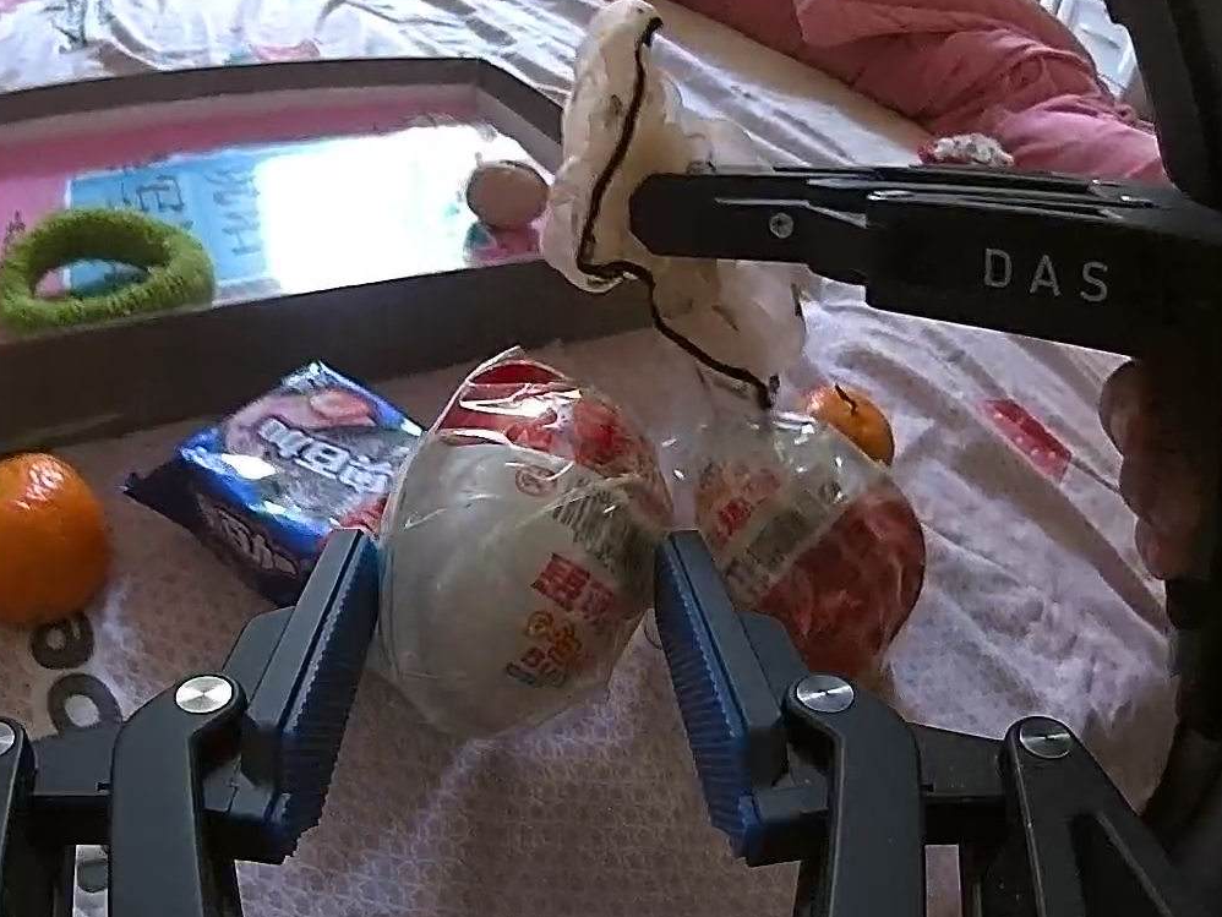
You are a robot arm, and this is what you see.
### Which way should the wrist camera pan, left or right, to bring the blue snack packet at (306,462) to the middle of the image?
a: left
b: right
a

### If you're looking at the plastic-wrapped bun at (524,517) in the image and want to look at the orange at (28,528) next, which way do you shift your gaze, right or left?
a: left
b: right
a

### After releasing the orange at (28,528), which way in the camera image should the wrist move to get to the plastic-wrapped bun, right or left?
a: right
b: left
a

